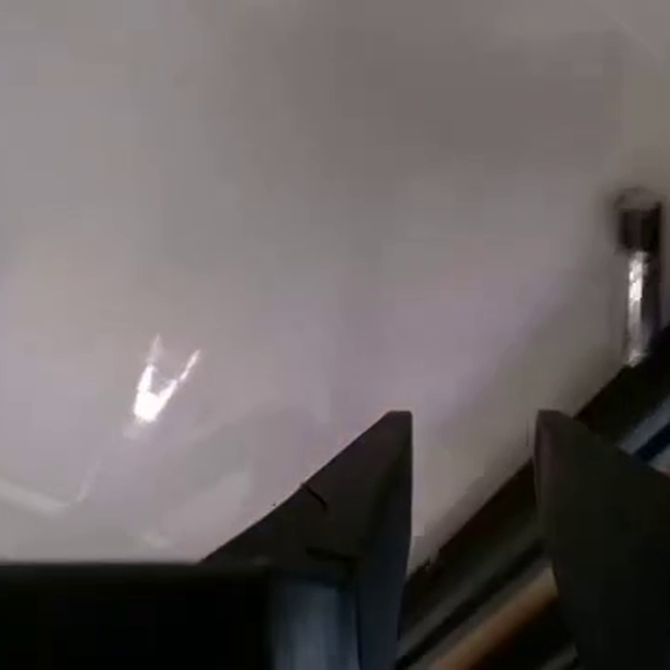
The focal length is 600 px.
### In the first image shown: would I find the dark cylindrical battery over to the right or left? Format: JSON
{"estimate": "right"}

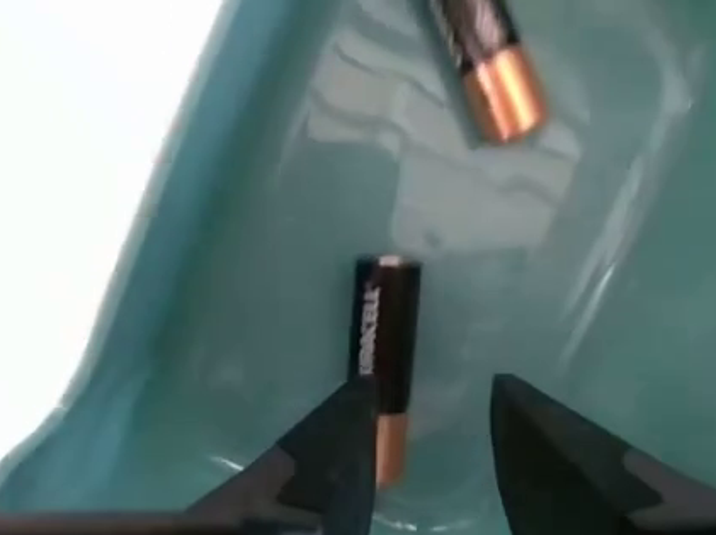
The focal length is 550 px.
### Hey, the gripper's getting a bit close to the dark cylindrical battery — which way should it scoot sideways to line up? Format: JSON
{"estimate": "right"}

